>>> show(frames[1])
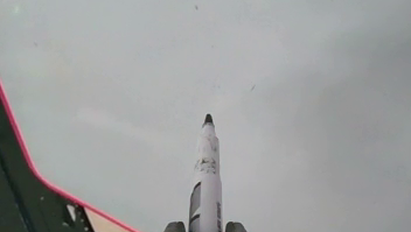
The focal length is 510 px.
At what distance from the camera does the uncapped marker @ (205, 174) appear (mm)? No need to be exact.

From the look of it, the uncapped marker @ (205, 174) is 156 mm from the camera.

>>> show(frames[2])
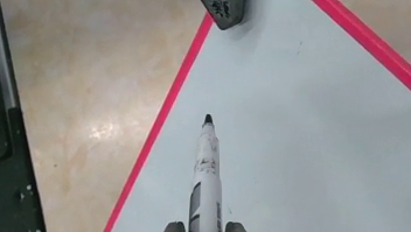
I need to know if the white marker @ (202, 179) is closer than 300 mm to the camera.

yes

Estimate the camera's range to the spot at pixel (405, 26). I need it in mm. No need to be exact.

The camera is separated from the spot at pixel (405, 26) by 453 mm.

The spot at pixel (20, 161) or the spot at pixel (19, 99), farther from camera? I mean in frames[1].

Between the spot at pixel (20, 161) and the spot at pixel (19, 99), the greater distance from the camera belongs to the spot at pixel (20, 161).

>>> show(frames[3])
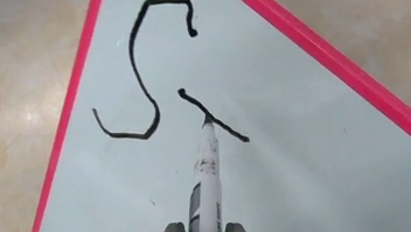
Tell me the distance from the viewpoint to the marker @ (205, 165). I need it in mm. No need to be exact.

Seen from the camera, the marker @ (205, 165) lies at a depth of 160 mm.

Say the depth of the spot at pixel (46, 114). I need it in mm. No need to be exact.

From the lens, the spot at pixel (46, 114) is about 440 mm away.

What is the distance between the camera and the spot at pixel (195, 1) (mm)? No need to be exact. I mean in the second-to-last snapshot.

The spot at pixel (195, 1) appears at a camera distance of 501 mm.

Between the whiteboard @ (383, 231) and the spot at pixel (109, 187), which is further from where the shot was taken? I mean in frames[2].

Of the spot at pixel (109, 187) and the whiteboard @ (383, 231), the one farther from the camera is the spot at pixel (109, 187).

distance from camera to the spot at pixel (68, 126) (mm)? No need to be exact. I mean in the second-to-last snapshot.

The distance between the lens and the spot at pixel (68, 126) is 482 mm.

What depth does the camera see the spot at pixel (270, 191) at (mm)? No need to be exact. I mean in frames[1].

The estimated depth of the spot at pixel (270, 191) from the camera is 306 mm.

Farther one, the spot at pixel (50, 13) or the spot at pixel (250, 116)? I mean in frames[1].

Checking the spot at pixel (50, 13) against the spot at pixel (250, 116), the farther from the camera turns out to be the spot at pixel (50, 13).

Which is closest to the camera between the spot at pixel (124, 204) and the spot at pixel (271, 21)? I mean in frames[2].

From the camera's viewpoint, the closer of the spot at pixel (124, 204) and the spot at pixel (271, 21) is the spot at pixel (271, 21).

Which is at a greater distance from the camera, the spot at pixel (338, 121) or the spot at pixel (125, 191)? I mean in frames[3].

Seen from the camera, of the spot at pixel (338, 121) and the spot at pixel (125, 191) the further one is the spot at pixel (125, 191).

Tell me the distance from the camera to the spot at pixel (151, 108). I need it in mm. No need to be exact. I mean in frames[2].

Along the camera's viewing axis, the spot at pixel (151, 108) is 473 mm out.

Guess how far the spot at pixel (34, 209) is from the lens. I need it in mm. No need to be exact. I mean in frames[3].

The camera is separated from the spot at pixel (34, 209) by 422 mm.

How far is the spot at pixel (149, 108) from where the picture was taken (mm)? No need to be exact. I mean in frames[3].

The spot at pixel (149, 108) appears at a camera distance of 234 mm.

